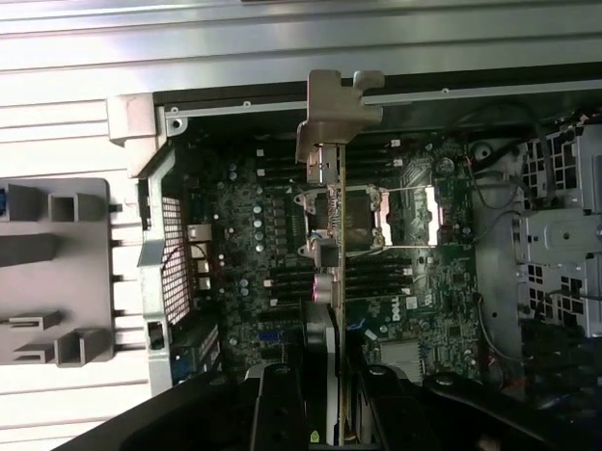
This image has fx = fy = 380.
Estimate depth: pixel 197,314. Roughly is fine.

38 cm

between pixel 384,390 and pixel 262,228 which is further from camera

pixel 262,228

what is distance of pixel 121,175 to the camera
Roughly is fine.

43 cm

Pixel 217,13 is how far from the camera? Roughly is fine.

43 cm

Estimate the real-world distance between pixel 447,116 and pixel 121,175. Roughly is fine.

35 cm

